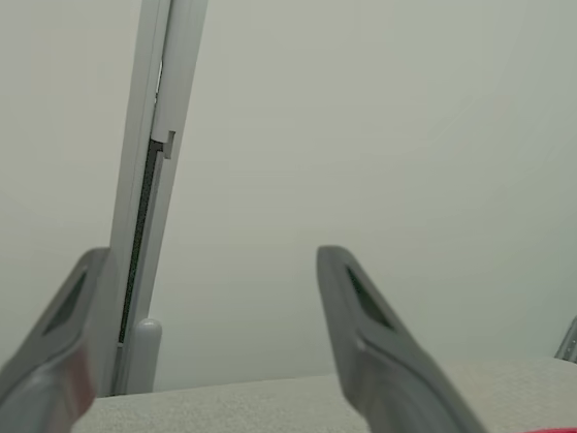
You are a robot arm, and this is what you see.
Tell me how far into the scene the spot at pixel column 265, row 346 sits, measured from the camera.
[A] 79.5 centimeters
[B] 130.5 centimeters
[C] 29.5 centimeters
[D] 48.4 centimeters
A

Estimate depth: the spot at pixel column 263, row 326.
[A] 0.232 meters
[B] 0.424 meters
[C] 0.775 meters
C

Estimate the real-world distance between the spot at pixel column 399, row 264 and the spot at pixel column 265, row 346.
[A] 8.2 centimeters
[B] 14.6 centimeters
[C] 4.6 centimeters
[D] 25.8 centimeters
D

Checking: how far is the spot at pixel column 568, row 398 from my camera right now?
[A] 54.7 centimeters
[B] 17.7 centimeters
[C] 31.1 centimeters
A

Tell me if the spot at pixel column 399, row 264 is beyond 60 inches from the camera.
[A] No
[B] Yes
A

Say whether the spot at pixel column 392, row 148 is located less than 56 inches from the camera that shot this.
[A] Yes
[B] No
A

